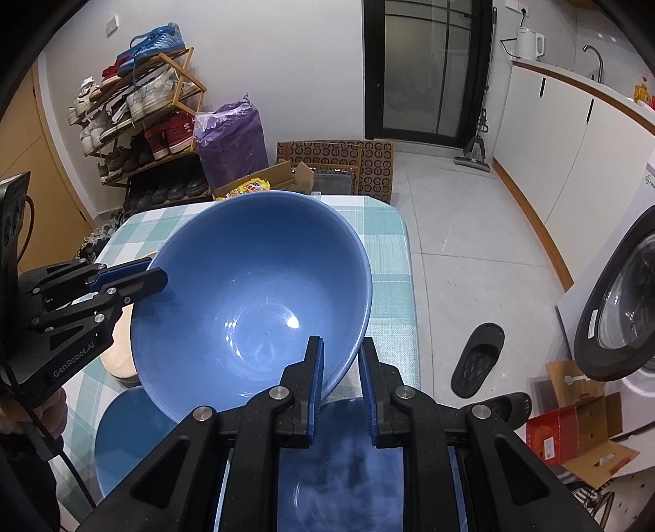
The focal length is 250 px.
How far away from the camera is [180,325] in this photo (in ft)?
0.556

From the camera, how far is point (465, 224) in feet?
3.488

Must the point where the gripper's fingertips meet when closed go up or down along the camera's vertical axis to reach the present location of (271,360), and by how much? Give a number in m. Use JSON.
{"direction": "down", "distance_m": 0.025}

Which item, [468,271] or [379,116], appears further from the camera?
[379,116]

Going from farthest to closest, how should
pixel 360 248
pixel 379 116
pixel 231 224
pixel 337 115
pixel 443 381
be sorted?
pixel 379 116, pixel 337 115, pixel 443 381, pixel 231 224, pixel 360 248

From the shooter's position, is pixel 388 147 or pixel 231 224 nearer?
pixel 231 224

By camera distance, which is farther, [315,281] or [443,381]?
[443,381]

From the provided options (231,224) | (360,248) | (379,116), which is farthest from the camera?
(379,116)

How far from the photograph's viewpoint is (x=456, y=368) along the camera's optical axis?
26.28 inches

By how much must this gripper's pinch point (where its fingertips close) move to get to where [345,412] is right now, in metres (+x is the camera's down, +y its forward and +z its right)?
(0.056, 0.035, 0.004)

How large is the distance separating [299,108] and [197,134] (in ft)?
1.381

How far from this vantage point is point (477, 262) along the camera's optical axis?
3.012 ft

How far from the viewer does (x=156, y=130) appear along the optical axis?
24.63 inches

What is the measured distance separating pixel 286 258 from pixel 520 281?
1.025m

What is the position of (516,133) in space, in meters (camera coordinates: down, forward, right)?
(-0.910, 1.032, 1.074)

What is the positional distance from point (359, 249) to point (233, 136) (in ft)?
2.620

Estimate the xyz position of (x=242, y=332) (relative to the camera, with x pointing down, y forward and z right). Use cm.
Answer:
(4.1, 20.1, -8.2)

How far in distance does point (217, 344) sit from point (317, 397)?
13.8 centimetres

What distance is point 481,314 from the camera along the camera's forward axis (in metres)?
0.777

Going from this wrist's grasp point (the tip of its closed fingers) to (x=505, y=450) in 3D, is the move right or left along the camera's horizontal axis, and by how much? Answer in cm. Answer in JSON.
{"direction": "right", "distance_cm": 4.8}

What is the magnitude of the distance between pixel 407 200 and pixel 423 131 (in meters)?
0.705

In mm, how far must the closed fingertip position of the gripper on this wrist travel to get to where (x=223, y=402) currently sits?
91

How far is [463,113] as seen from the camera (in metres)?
1.232

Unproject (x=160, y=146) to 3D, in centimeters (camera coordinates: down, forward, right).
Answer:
(-54.5, 69.8, -71.1)

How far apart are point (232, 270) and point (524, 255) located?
1.207 metres

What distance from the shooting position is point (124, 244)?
414 millimetres

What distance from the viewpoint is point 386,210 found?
0.413m
